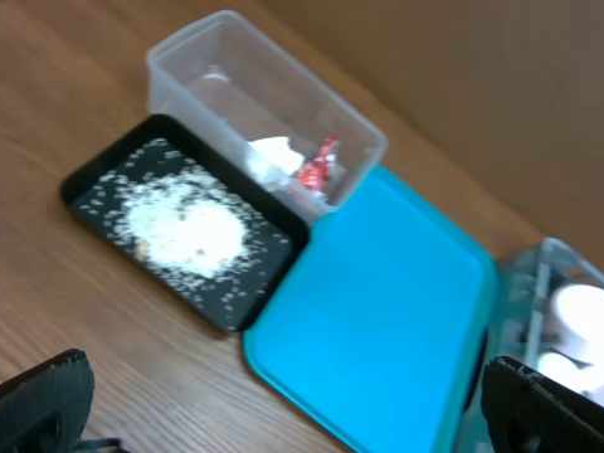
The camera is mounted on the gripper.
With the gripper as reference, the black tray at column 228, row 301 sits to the left.
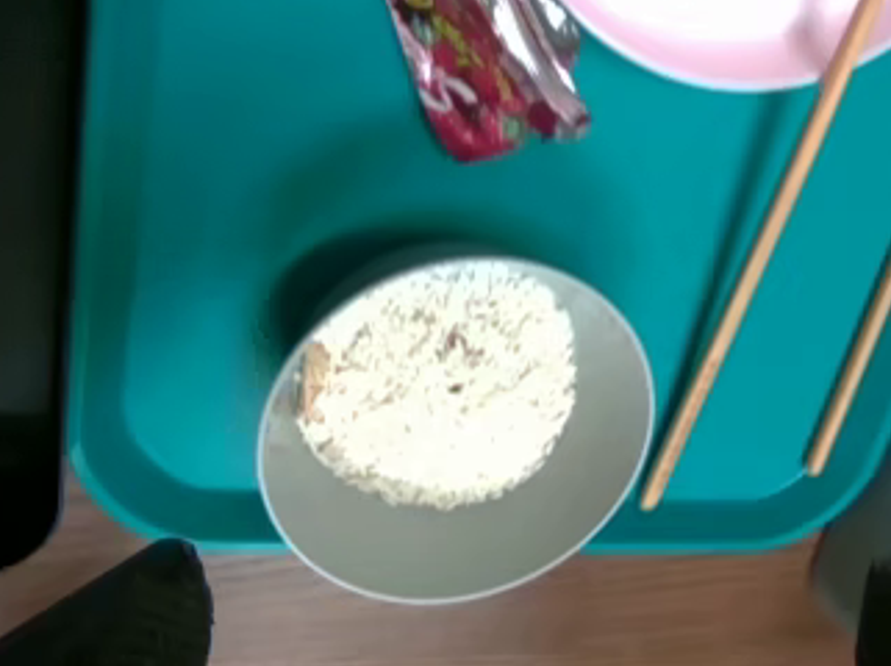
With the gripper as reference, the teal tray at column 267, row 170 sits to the left.
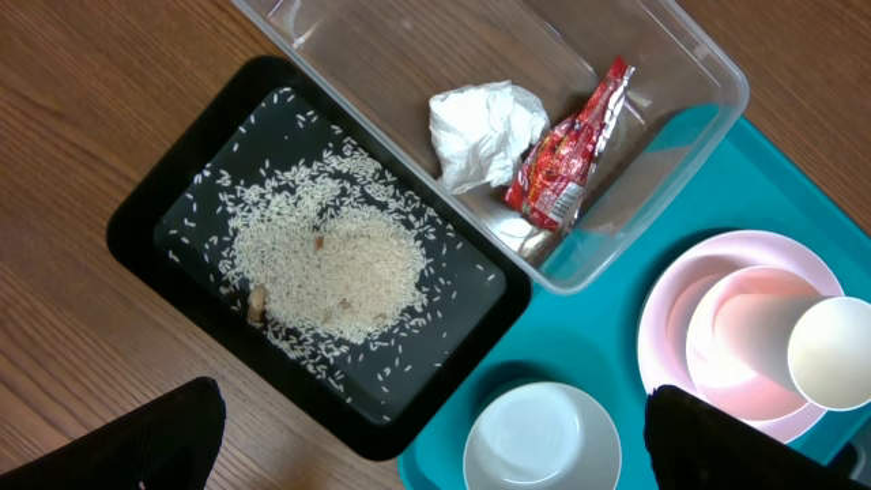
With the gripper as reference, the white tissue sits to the right.
